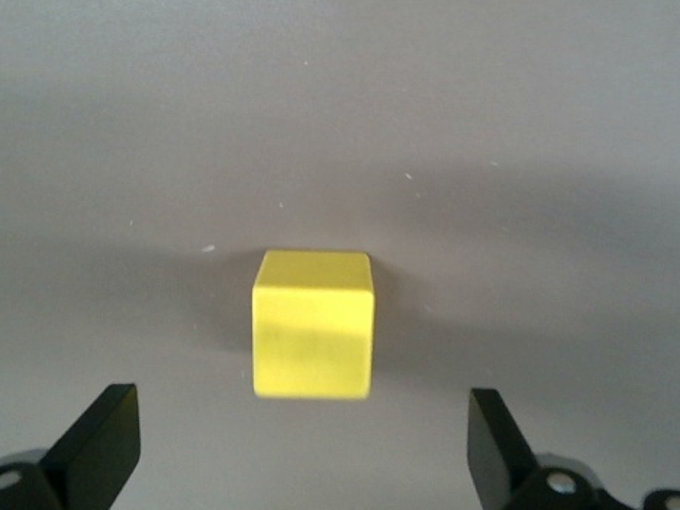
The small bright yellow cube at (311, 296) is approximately 4.9 cm in width.
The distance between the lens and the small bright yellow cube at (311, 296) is 22.5 cm.
